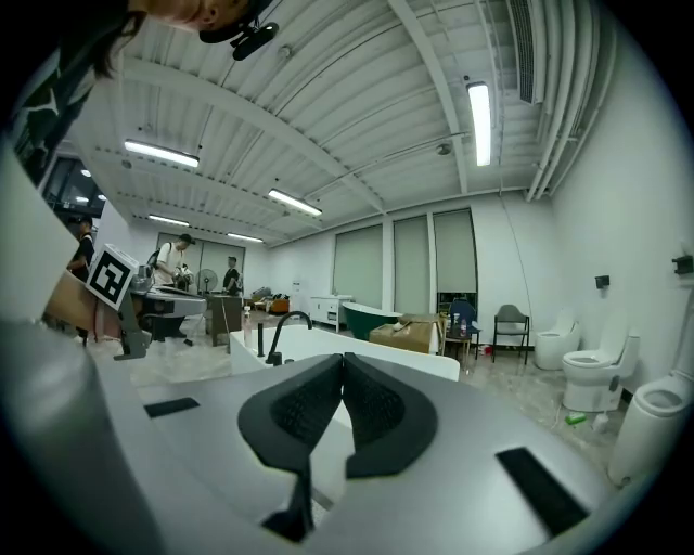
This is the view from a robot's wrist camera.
**what depth is the point at 305,162 at**
Roughly 2.35 meters.

**The point at 486,309 vs the point at 361,142: is the first one farther from the camera?**
yes

**Is it the point at 248,142 or the point at 378,244 that's closer to the camera?**
Should be the point at 248,142.

**What's the range from the camera to the point at 204,182?**
Estimated at 2.36 meters.

**Depth to the point at 492,242, please.**
I'd say 2.29 meters.

